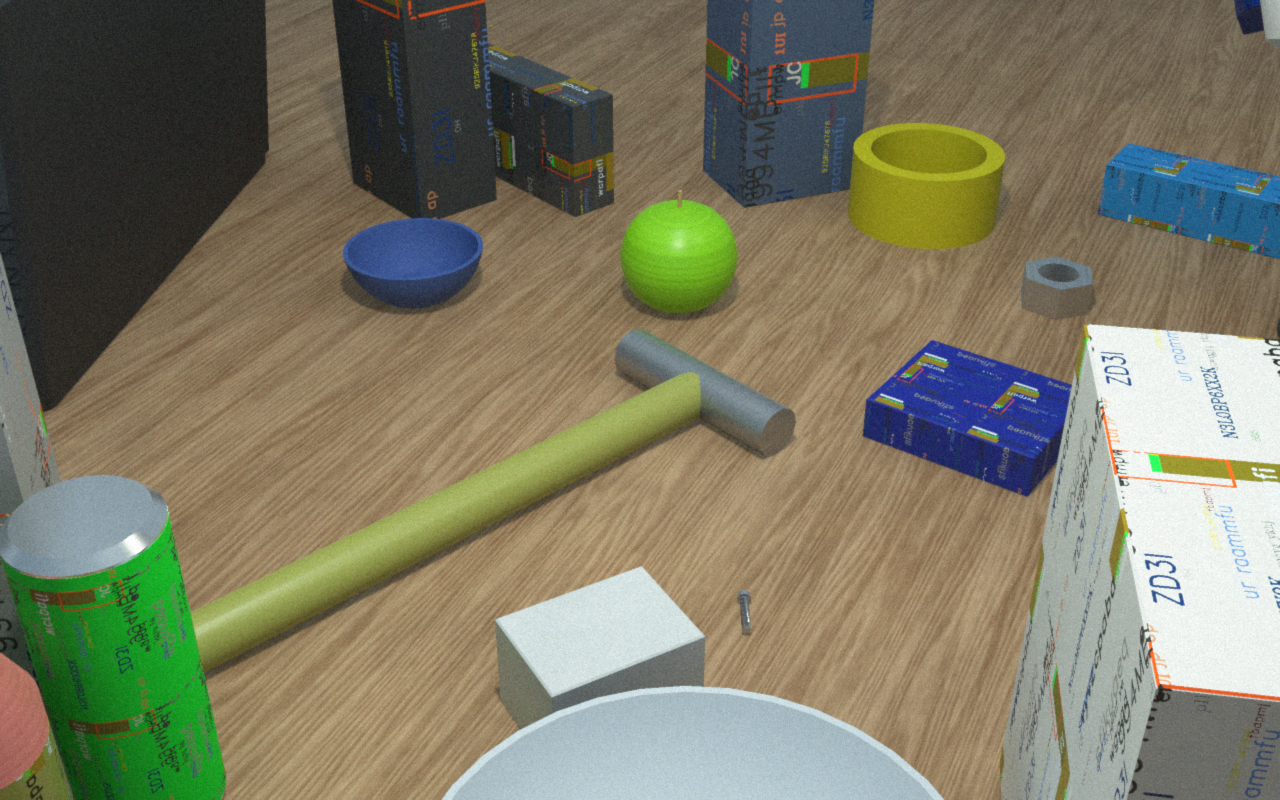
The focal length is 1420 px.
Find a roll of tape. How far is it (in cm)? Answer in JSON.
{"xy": [925, 197], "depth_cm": 91.0}
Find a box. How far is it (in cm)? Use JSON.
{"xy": [595, 647], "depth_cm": 54.3}
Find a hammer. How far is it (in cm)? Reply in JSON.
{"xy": [496, 493], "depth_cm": 66.5}
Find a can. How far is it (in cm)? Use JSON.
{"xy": [113, 640], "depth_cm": 46.2}
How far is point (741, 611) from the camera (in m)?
0.62
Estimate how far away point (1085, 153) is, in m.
1.06
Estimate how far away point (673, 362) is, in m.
0.76
